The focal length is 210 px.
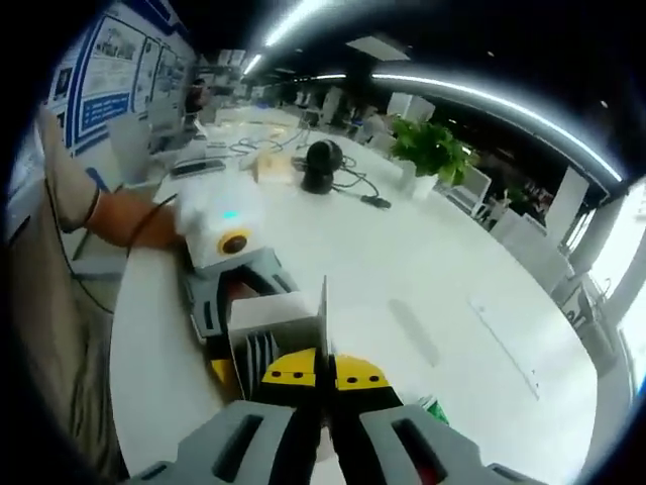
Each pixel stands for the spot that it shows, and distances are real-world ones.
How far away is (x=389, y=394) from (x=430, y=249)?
18.72 inches

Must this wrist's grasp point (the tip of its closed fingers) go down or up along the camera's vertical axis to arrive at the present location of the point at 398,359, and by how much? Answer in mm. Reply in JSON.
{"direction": "down", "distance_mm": 83}

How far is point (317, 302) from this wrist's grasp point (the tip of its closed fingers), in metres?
0.05

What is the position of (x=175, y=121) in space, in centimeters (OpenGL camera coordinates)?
(-244.7, 195.6, -216.4)

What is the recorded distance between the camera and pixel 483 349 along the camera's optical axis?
270mm

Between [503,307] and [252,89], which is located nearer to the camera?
[503,307]

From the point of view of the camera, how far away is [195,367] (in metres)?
0.16

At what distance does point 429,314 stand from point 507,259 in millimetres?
622

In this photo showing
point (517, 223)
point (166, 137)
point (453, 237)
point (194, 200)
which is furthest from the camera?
point (166, 137)

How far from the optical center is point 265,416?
51 mm

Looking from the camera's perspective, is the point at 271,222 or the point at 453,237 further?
the point at 453,237

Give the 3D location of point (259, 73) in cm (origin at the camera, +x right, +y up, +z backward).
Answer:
(-163.9, 388.3, -332.8)

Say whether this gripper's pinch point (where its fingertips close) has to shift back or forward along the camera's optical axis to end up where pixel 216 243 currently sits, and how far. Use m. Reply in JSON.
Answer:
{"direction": "forward", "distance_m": 0.026}

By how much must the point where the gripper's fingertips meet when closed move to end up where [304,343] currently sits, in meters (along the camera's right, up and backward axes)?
(-0.036, -0.024, -0.038)

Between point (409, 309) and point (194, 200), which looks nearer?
point (194, 200)

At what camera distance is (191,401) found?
127 mm

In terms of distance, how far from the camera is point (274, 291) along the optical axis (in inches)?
7.93

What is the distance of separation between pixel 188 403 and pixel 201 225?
0.549 ft

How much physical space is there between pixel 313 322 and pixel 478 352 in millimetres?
296

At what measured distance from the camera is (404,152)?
0.68 meters

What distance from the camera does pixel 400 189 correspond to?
815 mm

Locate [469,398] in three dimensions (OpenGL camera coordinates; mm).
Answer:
(186, -205, -193)

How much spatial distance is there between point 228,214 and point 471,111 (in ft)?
15.98

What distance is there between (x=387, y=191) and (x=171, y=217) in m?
0.68

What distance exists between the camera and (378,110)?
4.09m

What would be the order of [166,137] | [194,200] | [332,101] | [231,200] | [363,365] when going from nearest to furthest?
[363,365] → [194,200] → [231,200] → [166,137] → [332,101]

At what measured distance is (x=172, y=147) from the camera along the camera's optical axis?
2234mm
